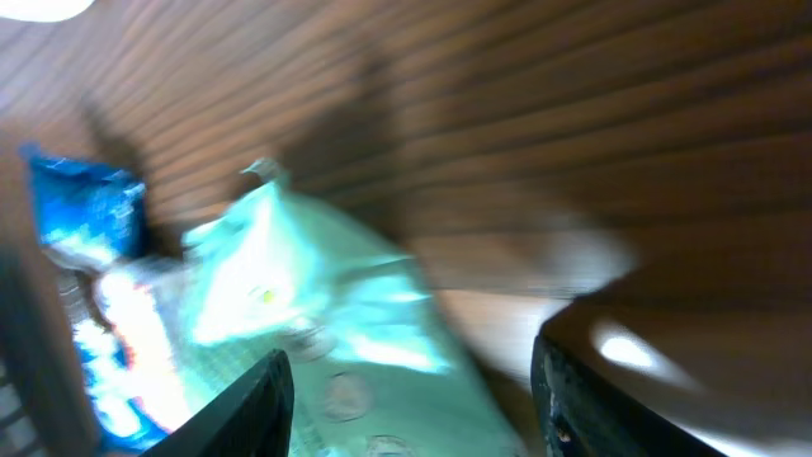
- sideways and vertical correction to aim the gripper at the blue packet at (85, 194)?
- 140 millimeters left; 10 millimeters up
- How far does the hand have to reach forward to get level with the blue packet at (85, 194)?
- 96 millimeters
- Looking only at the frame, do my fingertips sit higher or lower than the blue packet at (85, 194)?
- lower
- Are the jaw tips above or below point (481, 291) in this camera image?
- below
